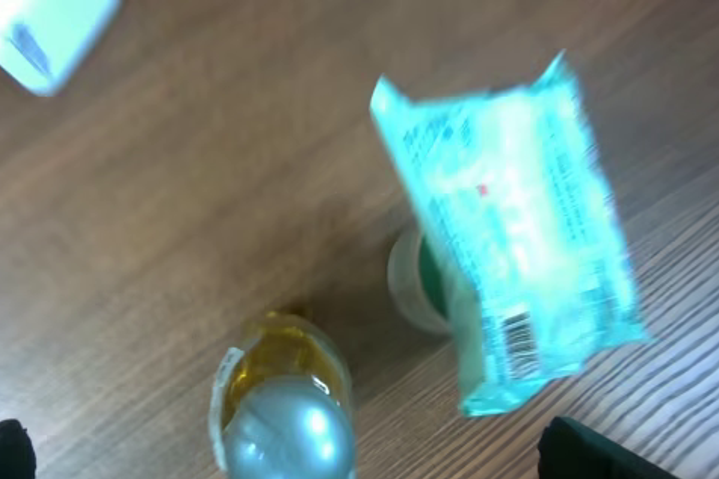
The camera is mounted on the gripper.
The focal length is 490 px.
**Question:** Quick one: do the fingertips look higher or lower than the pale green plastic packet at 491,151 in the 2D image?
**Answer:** lower

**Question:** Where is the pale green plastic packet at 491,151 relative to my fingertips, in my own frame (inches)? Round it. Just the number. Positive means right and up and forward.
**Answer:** +3, +1, +4

